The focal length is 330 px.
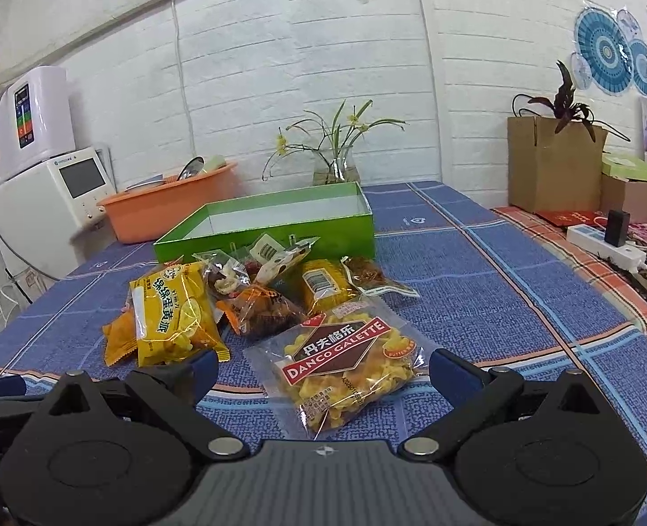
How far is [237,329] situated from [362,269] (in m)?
0.143

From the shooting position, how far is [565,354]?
0.686 feet

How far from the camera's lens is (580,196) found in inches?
27.28

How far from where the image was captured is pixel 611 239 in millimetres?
464

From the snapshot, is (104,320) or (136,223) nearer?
(104,320)

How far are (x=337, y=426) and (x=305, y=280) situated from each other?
15.8cm

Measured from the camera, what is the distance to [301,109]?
79.8 centimetres

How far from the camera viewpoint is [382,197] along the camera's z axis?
740mm

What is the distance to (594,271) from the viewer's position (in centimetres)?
44.4

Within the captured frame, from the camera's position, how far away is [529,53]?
684 millimetres

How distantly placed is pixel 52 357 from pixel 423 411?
407 mm

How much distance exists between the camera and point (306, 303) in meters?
0.314

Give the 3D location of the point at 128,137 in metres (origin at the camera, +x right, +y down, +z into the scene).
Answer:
(-0.579, -0.374, 0.819)

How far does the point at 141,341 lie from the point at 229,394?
0.099m

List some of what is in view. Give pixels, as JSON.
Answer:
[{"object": "clear Danco Galette biscuit bag", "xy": [347, 366]}, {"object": "shallow green cardboard box", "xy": [279, 219]}]

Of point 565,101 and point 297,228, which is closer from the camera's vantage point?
point 297,228

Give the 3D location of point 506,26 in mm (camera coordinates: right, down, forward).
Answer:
(515, -672, 658)

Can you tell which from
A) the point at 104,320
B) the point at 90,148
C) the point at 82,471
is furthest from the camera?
the point at 90,148
